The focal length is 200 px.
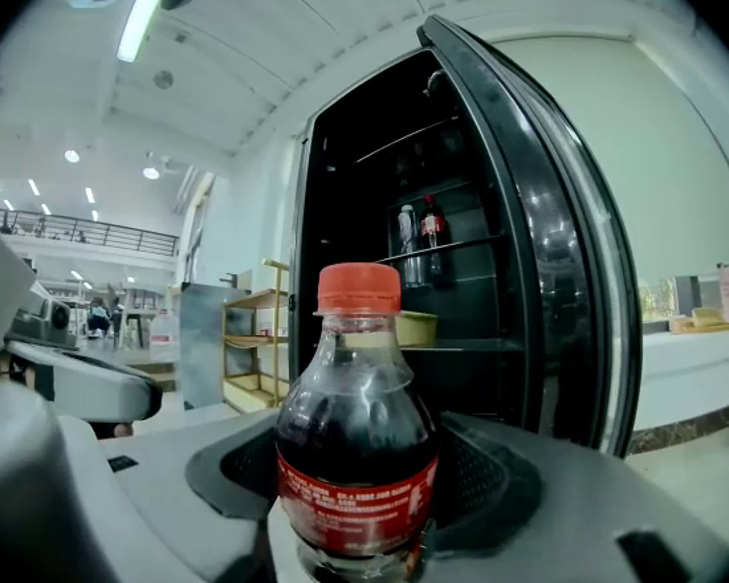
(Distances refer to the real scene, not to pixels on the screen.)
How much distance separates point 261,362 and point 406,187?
143.1 cm

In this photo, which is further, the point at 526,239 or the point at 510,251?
the point at 510,251

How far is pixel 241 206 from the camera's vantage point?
6.323 ft

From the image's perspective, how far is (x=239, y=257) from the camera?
1739 millimetres

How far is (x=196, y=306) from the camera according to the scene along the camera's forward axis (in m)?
1.062

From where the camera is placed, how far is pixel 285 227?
1.694m

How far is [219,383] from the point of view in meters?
1.101

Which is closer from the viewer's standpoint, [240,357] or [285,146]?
[240,357]

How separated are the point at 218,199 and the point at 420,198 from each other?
3.498 m

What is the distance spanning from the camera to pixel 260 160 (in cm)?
186.9

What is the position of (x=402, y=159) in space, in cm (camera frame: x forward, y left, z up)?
(55.1, -11.4, 40.3)

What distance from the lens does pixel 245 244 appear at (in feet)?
5.562

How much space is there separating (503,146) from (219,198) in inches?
146.69

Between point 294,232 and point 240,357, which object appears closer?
point 294,232

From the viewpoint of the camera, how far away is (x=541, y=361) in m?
0.126

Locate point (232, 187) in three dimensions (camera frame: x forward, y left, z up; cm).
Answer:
(228.8, 177.8, 144.7)

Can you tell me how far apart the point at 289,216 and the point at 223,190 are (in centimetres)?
199.4

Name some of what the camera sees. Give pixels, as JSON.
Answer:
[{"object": "small soda bottle", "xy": [355, 449]}]
